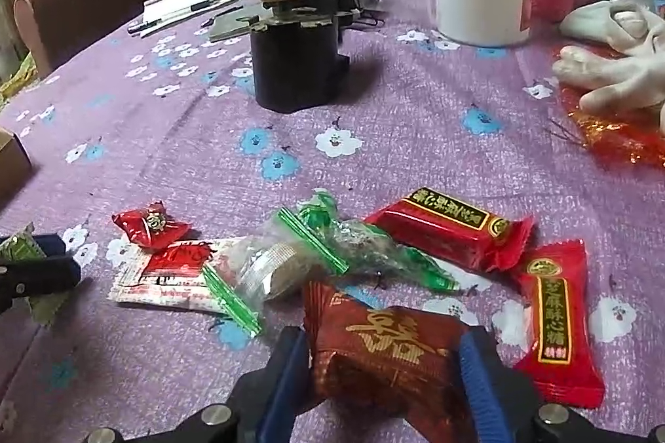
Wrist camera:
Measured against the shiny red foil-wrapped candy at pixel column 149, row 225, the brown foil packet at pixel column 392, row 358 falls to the right in the image.
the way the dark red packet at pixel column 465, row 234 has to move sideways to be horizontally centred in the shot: left.
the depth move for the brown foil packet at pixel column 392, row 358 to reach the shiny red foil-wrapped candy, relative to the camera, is farther
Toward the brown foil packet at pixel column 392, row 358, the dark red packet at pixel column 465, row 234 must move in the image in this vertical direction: down.
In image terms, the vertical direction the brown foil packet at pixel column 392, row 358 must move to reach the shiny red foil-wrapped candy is up.
